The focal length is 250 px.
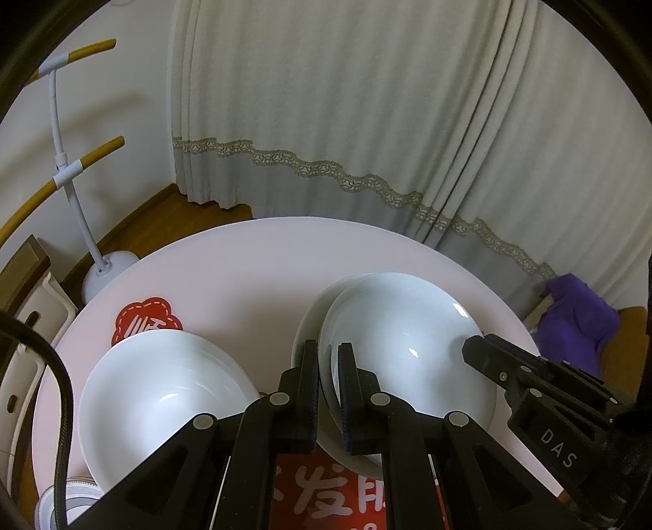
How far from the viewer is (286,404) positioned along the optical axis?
7.6 cm

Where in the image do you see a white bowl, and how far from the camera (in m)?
(407,347), 0.173 m

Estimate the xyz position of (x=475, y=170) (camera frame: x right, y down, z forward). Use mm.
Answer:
(441, -329, 632)

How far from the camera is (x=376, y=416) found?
74 mm

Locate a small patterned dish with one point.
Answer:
[74,494]

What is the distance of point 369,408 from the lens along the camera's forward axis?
76mm

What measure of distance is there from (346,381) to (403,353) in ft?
0.31

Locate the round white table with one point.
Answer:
[252, 260]

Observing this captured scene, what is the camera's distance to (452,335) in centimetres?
17.2

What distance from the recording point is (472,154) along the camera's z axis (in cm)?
61.1

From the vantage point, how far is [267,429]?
6.4cm

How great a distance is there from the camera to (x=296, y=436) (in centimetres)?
6.7

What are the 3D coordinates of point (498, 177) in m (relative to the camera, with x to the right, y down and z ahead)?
(0.506, -0.308, 0.605)

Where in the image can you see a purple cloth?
(575, 322)

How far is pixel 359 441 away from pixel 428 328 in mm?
124

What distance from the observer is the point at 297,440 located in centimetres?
6.6

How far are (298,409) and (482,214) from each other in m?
0.86

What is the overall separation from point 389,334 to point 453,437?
0.11 meters
